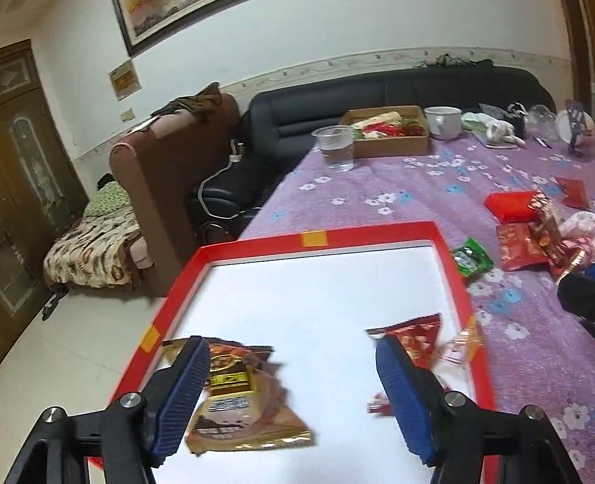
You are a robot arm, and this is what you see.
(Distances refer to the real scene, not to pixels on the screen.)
- dist pixel (x=478, y=164) to pixel (x=129, y=300): 177.0 centimetres
- sensor-to-pixel (x=478, y=164) distance: 46.3 centimetres
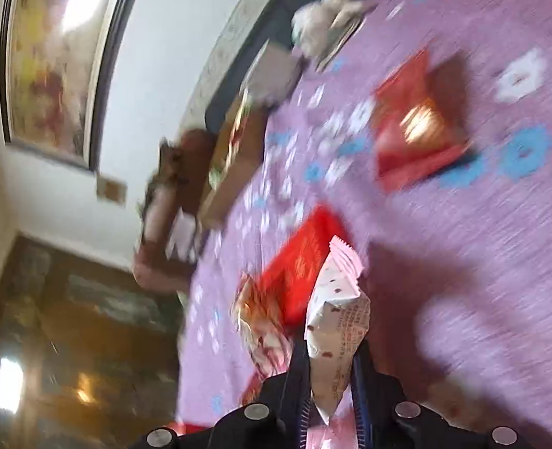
- dist pixel (x=117, y=403) to pixel (x=144, y=267): 180.5 centimetres
- sensor-to-pixel (x=246, y=181) distance: 42.6 centimetres
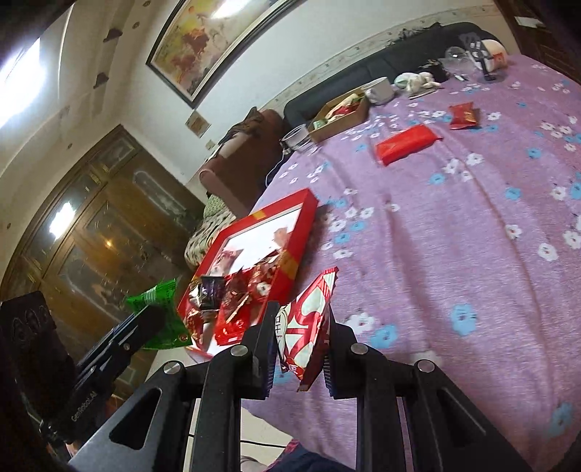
- dist pixel (x=289, y=257) to pixel (x=342, y=322): 10.2 centimetres
- sensor-to-pixel (x=343, y=283) distance: 21.5 centimetres
